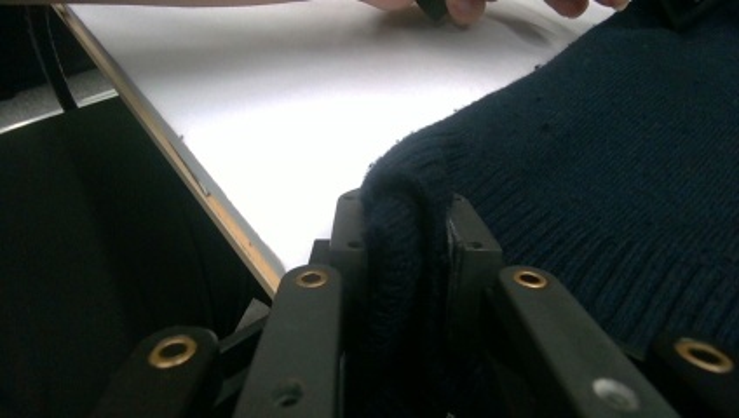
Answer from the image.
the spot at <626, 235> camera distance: 12.0 cm
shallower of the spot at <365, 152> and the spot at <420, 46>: The spot at <365, 152>
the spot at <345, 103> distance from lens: 16.9 cm
